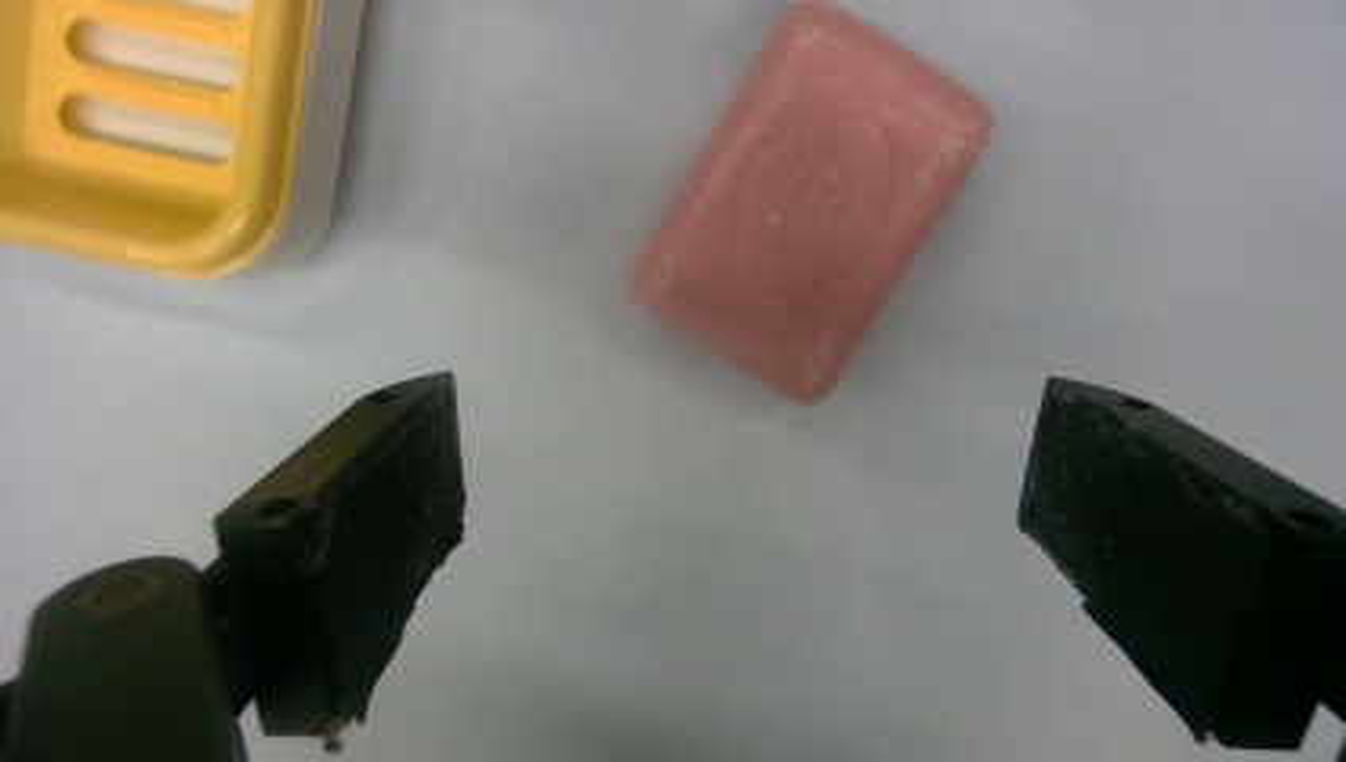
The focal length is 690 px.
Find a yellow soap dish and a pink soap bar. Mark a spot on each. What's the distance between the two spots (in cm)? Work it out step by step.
Yellow soap dish: at (160, 128), depth ≈ 16.4 cm
Pink soap bar: at (814, 198), depth ≈ 14.7 cm
Gap in the image plane ≈ 15.5 cm
Depth gap = 16.4 − 14.7 = 1.7 cm
Total distance = √(gap in the image plane² + depth gap²) = √(15.5² + 1.7²) = 15.6 cm
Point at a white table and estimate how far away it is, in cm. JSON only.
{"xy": [636, 633], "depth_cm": 19.1}
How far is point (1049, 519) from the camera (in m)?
0.091
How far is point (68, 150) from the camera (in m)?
0.162
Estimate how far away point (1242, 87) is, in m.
0.173
